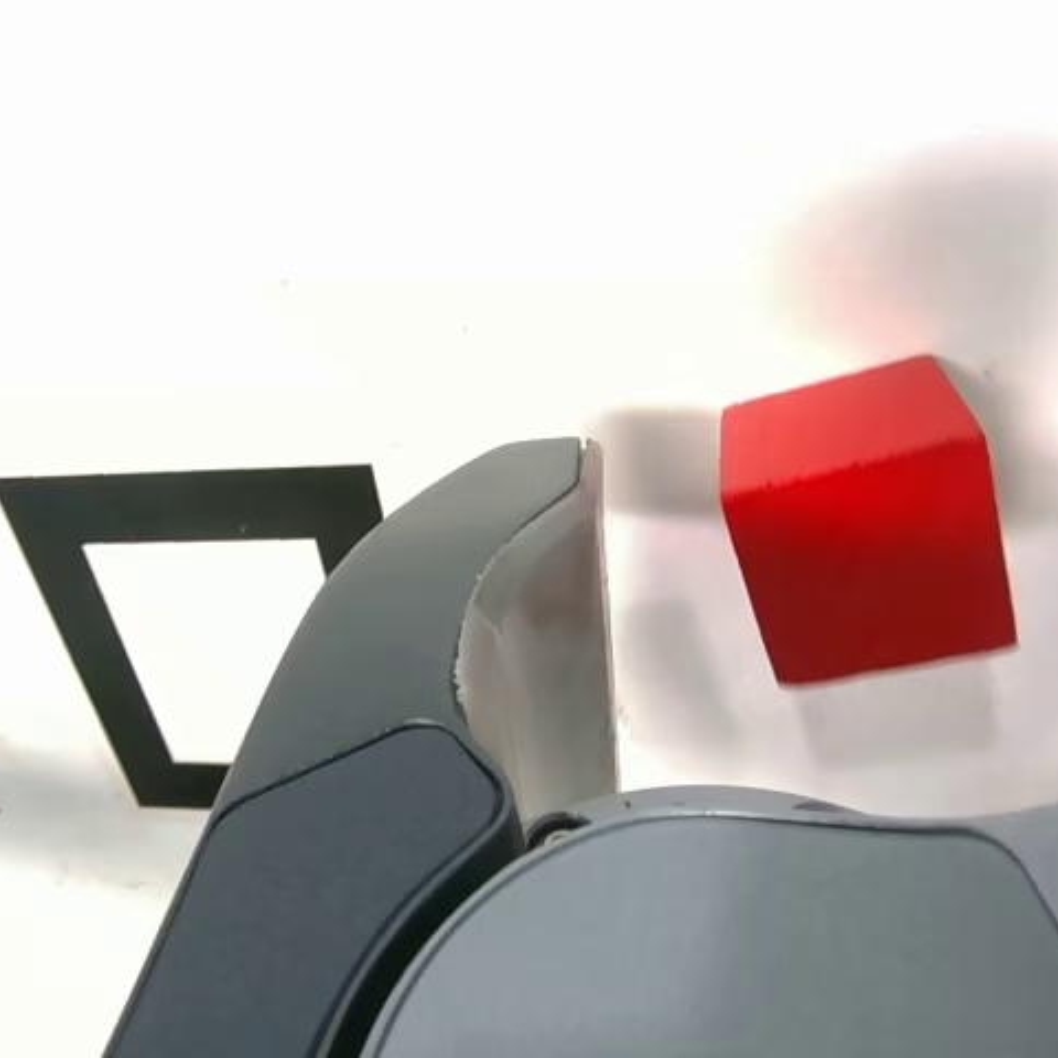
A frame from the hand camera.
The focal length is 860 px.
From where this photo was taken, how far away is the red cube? The photo places the red cube at a depth of 5.2 in.
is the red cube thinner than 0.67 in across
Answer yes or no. No
